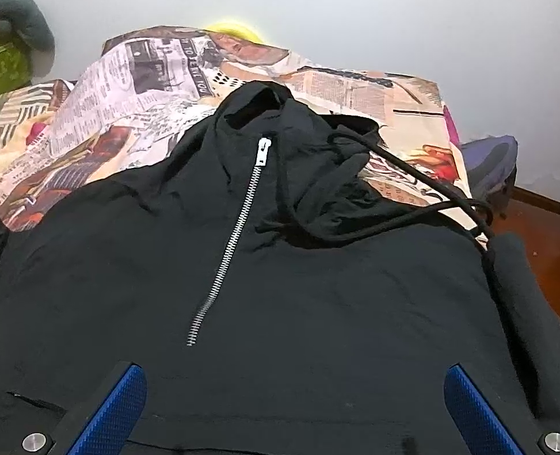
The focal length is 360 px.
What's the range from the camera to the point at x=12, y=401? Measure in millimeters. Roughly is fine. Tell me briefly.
153 millimeters or so.

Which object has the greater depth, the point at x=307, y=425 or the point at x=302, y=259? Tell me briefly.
The point at x=302, y=259.

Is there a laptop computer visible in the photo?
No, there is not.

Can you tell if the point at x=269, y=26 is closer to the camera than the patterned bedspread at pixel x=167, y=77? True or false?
false

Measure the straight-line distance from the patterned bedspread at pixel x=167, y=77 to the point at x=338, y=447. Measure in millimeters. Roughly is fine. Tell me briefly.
roughly 620 millimeters

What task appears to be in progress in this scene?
Handling or folding a garment

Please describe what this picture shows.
A black garment with a silver zipper and a dark drawstring lies spread over a colourful printed fabric, with a pale wall behind it and blue-edged gripper parts visible at the bottom.

